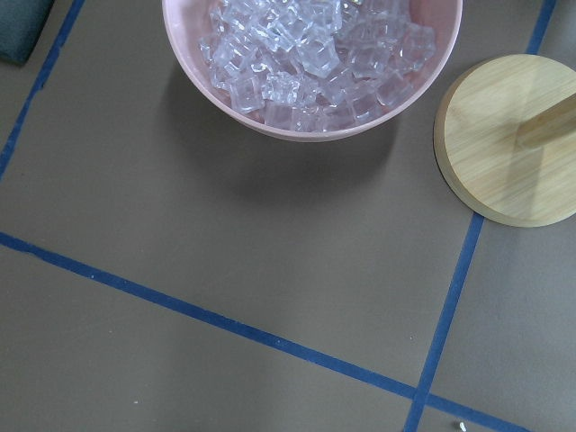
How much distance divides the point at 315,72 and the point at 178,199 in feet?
0.50

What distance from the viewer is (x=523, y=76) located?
1.163 feet

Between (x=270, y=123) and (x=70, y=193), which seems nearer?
(x=270, y=123)

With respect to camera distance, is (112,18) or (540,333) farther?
(112,18)

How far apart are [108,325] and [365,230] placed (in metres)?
0.23

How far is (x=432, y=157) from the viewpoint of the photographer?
360mm

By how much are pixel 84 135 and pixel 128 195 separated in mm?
67

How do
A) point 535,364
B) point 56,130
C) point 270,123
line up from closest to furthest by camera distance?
point 270,123 < point 535,364 < point 56,130

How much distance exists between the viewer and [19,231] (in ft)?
1.15

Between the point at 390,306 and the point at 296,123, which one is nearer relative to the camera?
the point at 296,123

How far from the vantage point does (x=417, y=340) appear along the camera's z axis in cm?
34.1

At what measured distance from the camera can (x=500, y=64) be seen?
35.6 cm

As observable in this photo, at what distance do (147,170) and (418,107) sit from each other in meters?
0.24

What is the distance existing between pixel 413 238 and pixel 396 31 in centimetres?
16.4

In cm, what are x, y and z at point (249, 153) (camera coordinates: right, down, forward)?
(-3.4, -5.3, 36.0)

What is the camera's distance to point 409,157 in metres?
0.36

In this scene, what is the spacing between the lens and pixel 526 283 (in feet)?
1.14

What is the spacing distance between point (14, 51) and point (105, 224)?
6.76 inches

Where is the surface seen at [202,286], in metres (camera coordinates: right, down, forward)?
(-0.072, 0.060, 0.346)

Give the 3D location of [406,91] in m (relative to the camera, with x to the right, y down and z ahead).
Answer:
(0.080, -0.084, 0.285)

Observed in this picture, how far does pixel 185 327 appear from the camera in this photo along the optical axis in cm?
34.2

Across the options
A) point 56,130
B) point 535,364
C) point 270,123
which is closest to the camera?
point 270,123

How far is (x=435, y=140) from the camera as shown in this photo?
35.8cm
